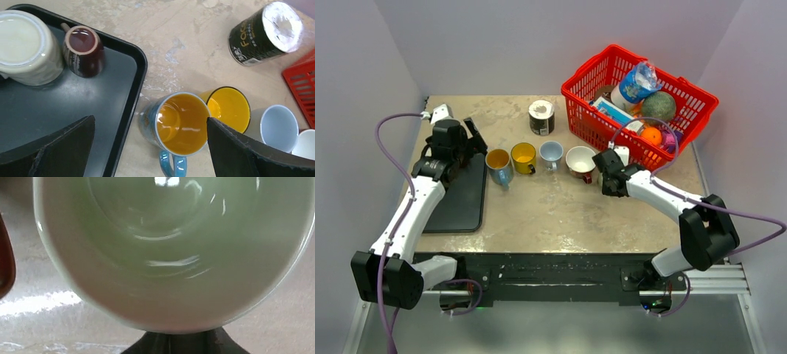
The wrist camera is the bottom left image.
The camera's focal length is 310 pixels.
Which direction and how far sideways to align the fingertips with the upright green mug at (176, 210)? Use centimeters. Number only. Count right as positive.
-0.6
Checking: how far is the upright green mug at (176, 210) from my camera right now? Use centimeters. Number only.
17.3
